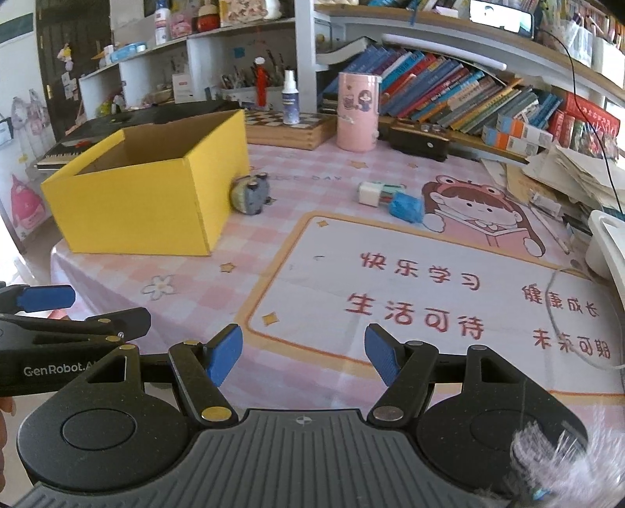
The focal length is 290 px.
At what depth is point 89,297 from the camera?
1.144 feet

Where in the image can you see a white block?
(369,193)

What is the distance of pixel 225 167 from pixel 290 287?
0.589 ft

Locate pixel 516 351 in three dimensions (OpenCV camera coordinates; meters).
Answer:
(0.199, 0.084, 0.207)

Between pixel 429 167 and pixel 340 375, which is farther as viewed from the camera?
pixel 429 167

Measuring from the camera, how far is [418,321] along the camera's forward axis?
0.243 m

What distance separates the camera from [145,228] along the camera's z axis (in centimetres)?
29.4

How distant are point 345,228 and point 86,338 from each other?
0.988ft

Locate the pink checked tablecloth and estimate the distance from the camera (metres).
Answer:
(219, 281), 0.288 metres

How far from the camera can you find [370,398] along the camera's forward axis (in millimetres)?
193

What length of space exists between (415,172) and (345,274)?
11.93 inches

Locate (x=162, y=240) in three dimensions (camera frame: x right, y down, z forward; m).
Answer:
(-0.157, -0.022, 0.305)

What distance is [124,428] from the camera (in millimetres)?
45

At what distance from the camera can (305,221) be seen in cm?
36.5

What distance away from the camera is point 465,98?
1.797 ft

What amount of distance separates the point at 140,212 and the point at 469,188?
503mm

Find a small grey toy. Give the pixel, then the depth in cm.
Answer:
(250,193), 35.6 cm

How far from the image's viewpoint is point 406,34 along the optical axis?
22.41 inches

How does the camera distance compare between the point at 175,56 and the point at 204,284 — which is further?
the point at 175,56

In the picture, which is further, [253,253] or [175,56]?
[175,56]
